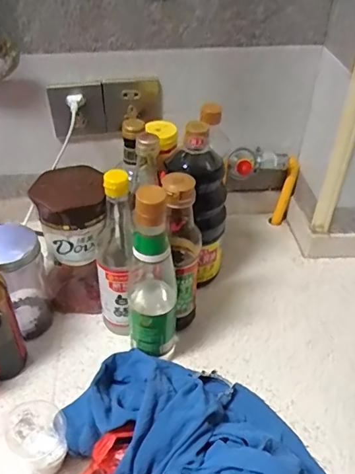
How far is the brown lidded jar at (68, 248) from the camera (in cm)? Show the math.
Edges: (63, 167), (80, 314)
Actual span ≈ 21.6 cm
Apparent span = √((80 − 63)² + (314 − 167)²) = 148 px
Focal length ≈ 460 px
Depth = focal length × actual span ÷ apparent span = 460 × 21.6 ÷ 148 = 67.1 cm
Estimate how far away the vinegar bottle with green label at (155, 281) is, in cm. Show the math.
Edges: (152, 185), (152, 356)
Actual span ≈ 20.7 cm
Apparent span = 356 − 185 = 171 px
Depth = focal length × actual span ÷ apparent span = 460 × 20.7 ÷ 171 = 55.7 cm
